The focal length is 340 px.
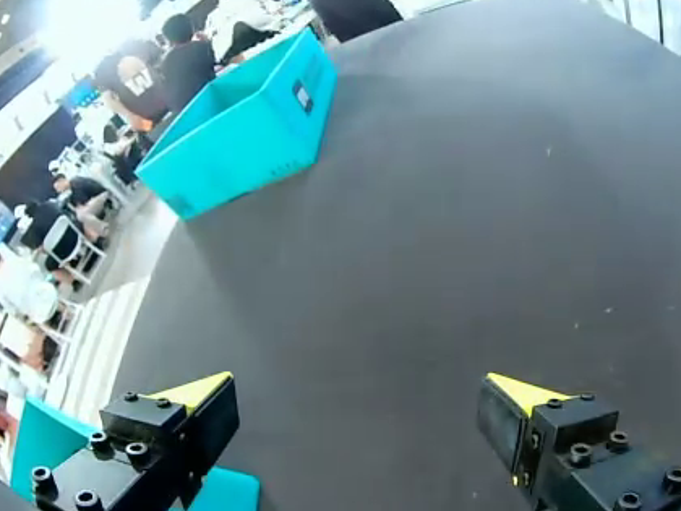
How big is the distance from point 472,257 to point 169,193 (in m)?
0.512

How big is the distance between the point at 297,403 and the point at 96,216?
16.666ft

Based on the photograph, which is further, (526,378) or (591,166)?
(591,166)

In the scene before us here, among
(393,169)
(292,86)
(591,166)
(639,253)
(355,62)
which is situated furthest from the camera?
(355,62)

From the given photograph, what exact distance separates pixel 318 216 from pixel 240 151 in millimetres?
174

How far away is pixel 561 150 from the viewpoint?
29.4cm

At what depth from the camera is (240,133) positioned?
1.485ft

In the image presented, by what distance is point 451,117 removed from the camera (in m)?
0.413

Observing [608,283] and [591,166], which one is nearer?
[608,283]

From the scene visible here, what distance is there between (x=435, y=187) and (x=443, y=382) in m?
0.206

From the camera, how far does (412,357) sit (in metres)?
0.251

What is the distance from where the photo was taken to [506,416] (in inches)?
3.17

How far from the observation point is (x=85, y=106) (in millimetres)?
4272

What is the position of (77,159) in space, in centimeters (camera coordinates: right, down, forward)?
(-439.2, -154.1, 428.0)

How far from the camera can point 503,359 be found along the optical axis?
8.45 inches

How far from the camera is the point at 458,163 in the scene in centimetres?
35.5

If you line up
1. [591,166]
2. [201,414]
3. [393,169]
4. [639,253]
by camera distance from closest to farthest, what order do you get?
[201,414], [639,253], [591,166], [393,169]

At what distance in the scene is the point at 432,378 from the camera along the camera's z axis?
23.3 centimetres

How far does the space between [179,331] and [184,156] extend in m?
0.267

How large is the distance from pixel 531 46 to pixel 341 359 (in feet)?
1.909

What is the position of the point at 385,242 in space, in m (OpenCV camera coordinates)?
(0.044, -0.013, 0.337)

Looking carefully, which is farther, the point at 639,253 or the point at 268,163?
the point at 268,163

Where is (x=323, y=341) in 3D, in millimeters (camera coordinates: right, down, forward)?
(-16, 77, 300)
